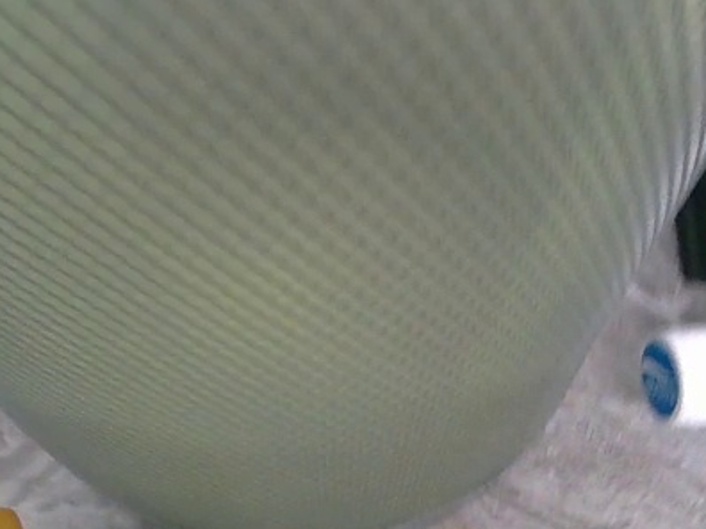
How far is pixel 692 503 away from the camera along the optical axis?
223 mm

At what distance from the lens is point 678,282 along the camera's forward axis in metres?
0.279

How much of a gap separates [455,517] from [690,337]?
92mm

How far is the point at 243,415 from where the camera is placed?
0.422 ft

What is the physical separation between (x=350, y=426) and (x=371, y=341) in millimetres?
31

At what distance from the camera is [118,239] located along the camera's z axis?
0.089 metres

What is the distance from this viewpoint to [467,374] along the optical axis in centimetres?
13.4

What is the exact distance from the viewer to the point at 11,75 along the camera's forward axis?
0.229 feet

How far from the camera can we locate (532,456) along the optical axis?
0.234 meters

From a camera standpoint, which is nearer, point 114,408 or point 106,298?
point 106,298

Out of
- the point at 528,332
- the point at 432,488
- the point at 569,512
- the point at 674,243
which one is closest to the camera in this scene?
the point at 528,332

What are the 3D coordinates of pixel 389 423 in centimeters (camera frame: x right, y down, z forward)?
(0.7, 3.2, 14.2)

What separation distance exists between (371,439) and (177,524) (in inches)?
3.79

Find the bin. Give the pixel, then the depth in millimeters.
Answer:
(230,175), 82 millimeters

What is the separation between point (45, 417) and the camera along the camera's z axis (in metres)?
0.144

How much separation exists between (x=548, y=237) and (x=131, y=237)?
59 mm

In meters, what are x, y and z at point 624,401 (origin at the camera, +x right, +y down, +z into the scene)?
(0.097, 0.049, 0.246)

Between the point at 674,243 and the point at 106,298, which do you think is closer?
the point at 106,298
